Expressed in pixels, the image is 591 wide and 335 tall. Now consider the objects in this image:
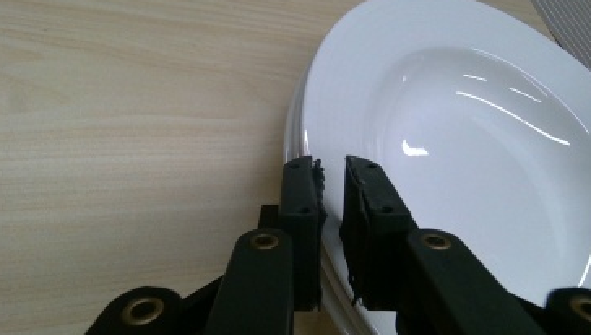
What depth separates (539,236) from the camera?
0.633ft

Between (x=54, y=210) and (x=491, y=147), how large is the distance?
8.63 inches

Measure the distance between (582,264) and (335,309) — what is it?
17.2cm

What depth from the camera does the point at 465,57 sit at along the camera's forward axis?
0.193m

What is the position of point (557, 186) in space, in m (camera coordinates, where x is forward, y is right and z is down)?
(0.203, 0.154, 0.011)

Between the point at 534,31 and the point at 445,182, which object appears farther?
the point at 534,31

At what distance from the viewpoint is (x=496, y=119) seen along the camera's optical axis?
20.9cm

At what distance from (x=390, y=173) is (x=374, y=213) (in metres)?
0.103

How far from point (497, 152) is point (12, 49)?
250 mm

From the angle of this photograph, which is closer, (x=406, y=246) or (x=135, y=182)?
(x=406, y=246)

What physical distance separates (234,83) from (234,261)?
0.446 ft

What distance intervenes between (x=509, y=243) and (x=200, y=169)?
16.4cm

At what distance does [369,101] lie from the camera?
155 mm

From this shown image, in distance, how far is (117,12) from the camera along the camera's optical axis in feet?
0.591

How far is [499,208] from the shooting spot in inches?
7.54

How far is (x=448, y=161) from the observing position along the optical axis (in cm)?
19.2

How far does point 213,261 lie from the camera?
143 mm

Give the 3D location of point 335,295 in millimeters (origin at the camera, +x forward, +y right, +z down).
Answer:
(98, 11, 36)

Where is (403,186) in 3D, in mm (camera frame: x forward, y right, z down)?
(176, 54, 9)

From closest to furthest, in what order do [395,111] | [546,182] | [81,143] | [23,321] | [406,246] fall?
[406,246] → [23,321] → [81,143] → [395,111] → [546,182]

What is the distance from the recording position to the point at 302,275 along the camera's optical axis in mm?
78

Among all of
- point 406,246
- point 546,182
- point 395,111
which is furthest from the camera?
point 546,182

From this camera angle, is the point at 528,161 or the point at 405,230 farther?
the point at 528,161
